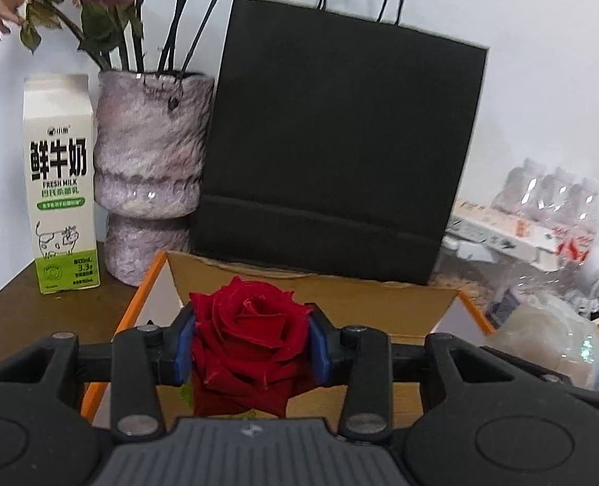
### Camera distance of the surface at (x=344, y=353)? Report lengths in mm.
107

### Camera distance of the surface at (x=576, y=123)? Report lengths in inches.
17.4

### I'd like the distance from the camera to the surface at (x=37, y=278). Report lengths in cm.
38.2

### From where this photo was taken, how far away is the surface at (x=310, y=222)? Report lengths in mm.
387

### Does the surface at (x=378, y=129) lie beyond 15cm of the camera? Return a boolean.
true

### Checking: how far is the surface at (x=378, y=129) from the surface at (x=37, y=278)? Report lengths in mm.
410

